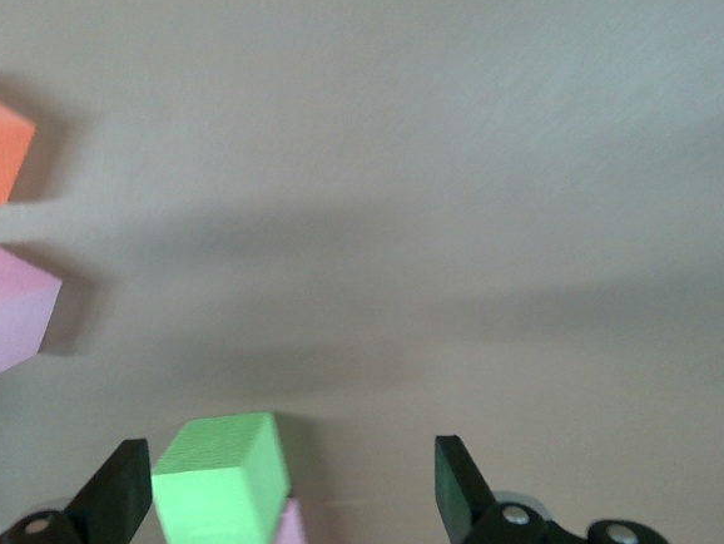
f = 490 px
Measure how far the green block near column 218, row 480 is from the gripper's fingertips. Roughly is fine.
=> The fingertips are 12 cm from the green block near column 218, row 480.
Measure how far the pale pink block near column 291, row 530 is from the gripper's fingertips. Roughly is fine.
=> The fingertips are 19 cm from the pale pink block near column 291, row 530.
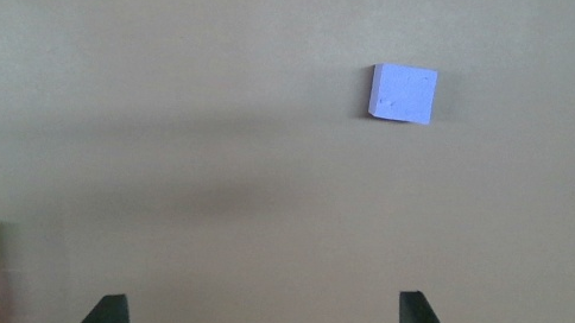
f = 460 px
Measure how far the bluish-purple foam cube near column 403, row 88 is from the gripper's fingertips. Roughly is fine.
=> The fingertips are 37 cm from the bluish-purple foam cube near column 403, row 88.
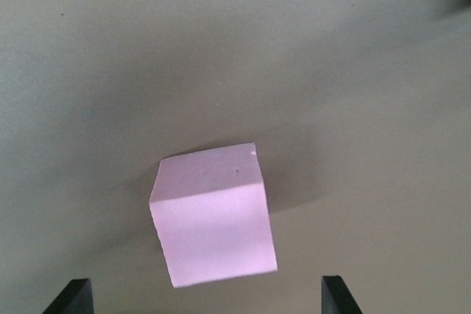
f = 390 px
Measure how far the pink block near column 207, row 203 is from the gripper's fingertips. Roughly is fine.
=> The fingertips are 4 cm from the pink block near column 207, row 203.
